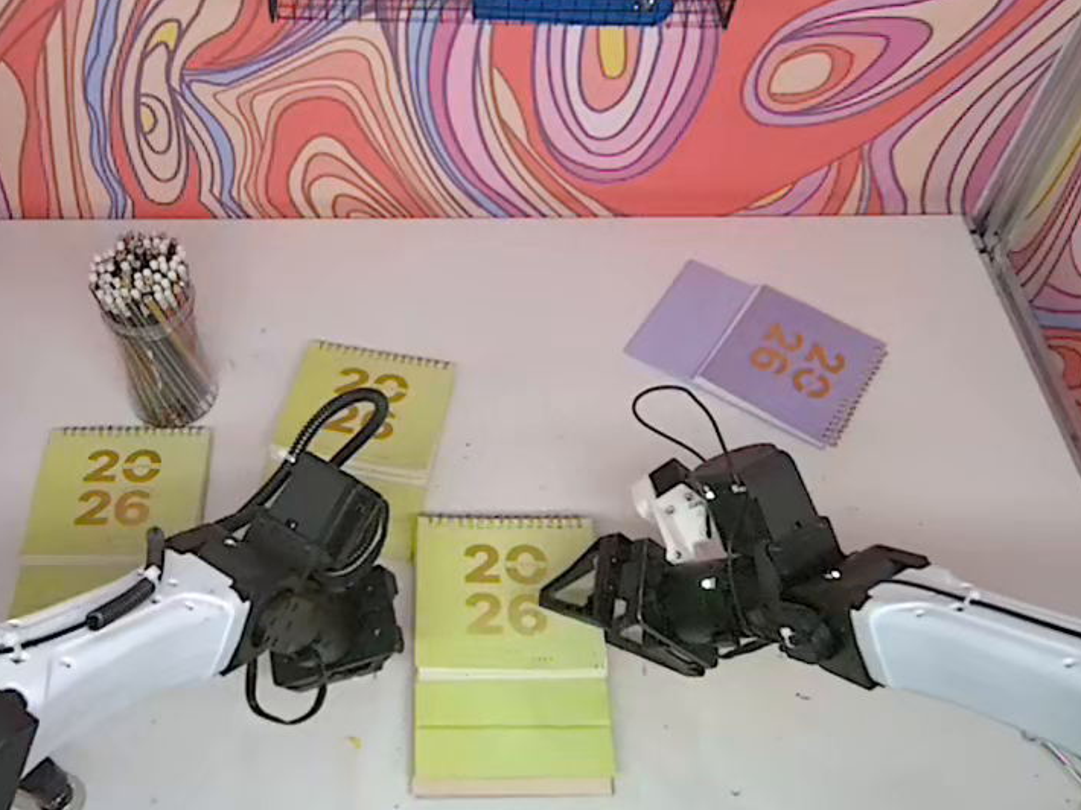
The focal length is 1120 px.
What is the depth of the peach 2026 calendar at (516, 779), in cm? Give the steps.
Edge pixels: (413, 779), (618, 779)
True size ~ 15.5 cm
Size in pixels = 618 - 413 = 205 px
Distance from the camera = focal length * true size / size in pixels = 1120 * 15.5 / 205 = 84.7 cm
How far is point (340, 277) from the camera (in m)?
1.247
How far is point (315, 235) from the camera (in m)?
1.252
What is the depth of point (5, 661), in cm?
49.1
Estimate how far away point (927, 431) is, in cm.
105.2
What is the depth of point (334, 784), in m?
0.855
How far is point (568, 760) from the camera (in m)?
0.845
